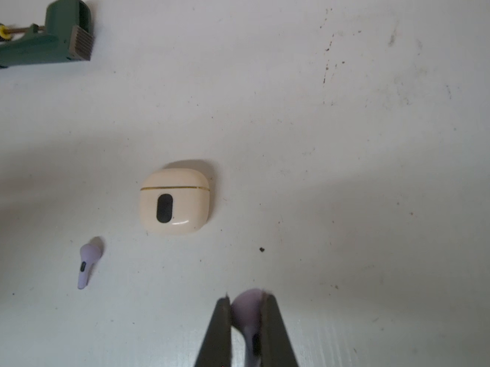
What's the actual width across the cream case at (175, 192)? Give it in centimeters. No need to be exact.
5
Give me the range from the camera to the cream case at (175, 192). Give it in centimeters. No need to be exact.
18
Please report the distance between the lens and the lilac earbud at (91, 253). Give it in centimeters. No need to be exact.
20
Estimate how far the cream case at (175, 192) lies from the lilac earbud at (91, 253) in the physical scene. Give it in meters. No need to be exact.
0.09
